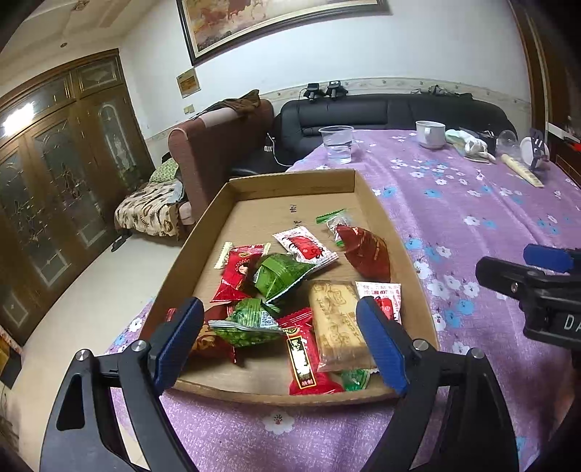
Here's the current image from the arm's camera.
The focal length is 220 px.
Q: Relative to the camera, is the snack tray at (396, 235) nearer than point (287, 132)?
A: yes
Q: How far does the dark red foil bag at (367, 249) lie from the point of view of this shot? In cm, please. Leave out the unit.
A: 18.0
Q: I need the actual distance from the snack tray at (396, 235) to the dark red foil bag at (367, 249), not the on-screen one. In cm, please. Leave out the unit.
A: 3.4
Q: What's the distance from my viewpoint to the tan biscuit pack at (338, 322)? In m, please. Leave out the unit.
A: 0.136
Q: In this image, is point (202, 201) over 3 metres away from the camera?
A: no
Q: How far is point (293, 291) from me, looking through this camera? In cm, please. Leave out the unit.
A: 18.0
